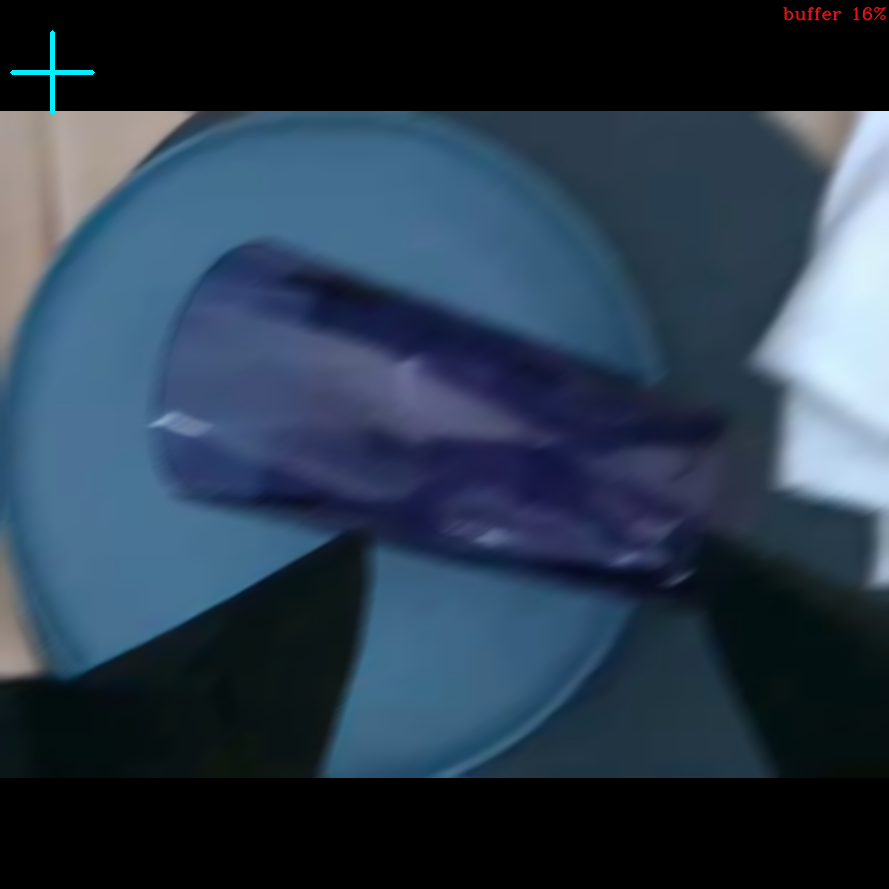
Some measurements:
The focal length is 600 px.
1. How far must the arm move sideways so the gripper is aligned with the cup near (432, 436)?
Left: 0.022 m.
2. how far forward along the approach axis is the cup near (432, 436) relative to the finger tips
~0.070 m.
